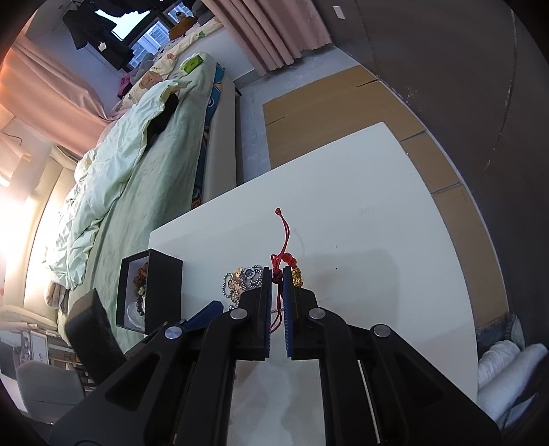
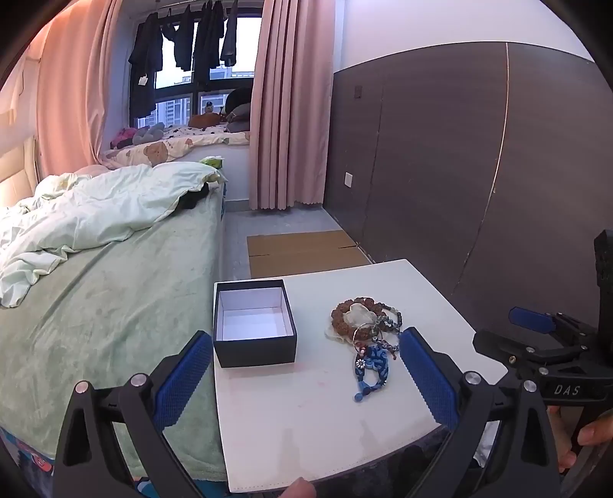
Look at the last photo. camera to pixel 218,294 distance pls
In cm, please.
33.7cm
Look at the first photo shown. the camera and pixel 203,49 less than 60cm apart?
No
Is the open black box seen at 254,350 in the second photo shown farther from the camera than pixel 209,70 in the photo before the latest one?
No
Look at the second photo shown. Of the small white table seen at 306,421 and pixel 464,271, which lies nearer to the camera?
The small white table seen at 306,421
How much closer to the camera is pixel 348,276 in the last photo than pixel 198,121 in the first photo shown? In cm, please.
22.6cm
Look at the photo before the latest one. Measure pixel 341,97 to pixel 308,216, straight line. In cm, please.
96.0cm
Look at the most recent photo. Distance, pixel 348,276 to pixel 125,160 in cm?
190.4cm
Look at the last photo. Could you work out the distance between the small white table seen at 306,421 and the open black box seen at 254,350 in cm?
11.0cm
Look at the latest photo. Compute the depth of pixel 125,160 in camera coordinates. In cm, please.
130.9cm
